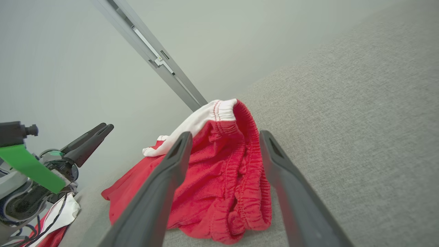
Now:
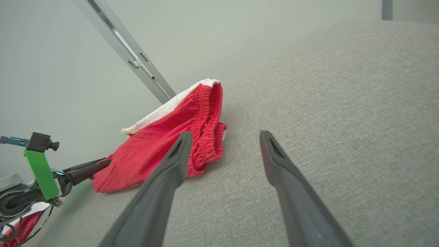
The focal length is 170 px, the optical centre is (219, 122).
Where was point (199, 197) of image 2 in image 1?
out of view
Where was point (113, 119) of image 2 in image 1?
[137, 121]
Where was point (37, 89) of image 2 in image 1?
[64, 92]
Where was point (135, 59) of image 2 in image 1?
[157, 58]
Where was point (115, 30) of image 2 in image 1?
[135, 28]
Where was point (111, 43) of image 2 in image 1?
[131, 41]
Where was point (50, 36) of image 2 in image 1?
[71, 38]
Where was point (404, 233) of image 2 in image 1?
out of view
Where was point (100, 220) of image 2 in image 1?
out of view
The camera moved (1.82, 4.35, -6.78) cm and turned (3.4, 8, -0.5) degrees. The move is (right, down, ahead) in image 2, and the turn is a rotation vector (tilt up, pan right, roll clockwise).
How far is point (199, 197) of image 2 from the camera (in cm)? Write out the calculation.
Match in image 1: out of view, so can't triangulate
Estimated depth ≈ 19.3 cm
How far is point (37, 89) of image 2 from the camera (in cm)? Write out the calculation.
Match in image 1: (64, 92)
Lens distortion: too large to triangulate
Estimated depth ≈ 62.4 cm
